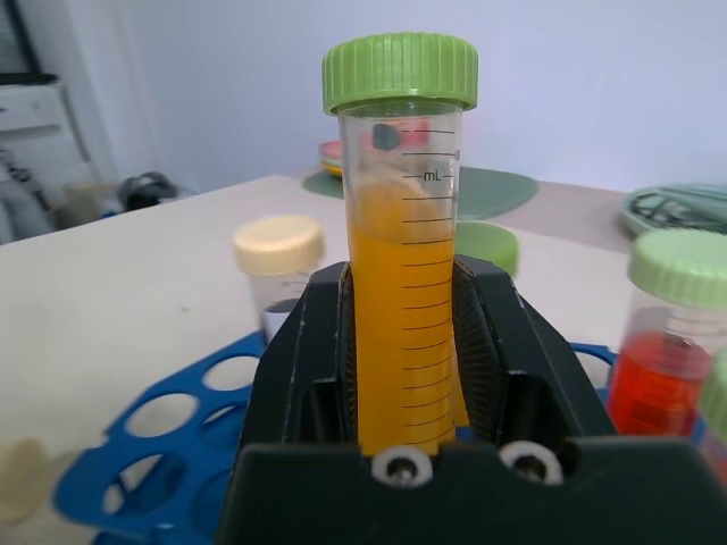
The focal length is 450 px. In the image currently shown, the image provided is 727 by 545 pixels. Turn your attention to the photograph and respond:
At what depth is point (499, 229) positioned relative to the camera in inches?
5.91

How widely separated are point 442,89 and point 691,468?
0.067m

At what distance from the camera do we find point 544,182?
604 mm

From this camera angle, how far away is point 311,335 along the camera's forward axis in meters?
0.073

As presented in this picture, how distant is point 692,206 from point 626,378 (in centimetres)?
33.9

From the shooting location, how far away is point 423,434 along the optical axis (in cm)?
10.7

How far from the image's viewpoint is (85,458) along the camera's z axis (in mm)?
158

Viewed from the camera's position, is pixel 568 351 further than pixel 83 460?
No

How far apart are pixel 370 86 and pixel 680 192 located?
49.4 centimetres

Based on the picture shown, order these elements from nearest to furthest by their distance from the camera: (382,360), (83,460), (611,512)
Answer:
(611,512) < (382,360) < (83,460)

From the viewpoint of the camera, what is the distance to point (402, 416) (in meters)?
0.105

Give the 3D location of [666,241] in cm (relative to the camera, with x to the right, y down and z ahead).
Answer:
(9.6, -0.9, 13.9)

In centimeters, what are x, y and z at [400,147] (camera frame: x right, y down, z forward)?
(0.8, -2.4, 8.5)

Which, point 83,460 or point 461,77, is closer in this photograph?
point 461,77

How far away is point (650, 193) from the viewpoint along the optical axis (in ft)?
1.568

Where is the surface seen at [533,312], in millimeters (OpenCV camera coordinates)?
(29, 7, 75)

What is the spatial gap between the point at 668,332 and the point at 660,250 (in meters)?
0.026

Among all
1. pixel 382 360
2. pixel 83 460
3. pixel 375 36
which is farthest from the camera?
pixel 83 460

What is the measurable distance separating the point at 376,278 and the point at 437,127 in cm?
3.3

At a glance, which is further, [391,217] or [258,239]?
[258,239]

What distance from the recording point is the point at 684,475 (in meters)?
0.053

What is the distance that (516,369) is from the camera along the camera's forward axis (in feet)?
0.212
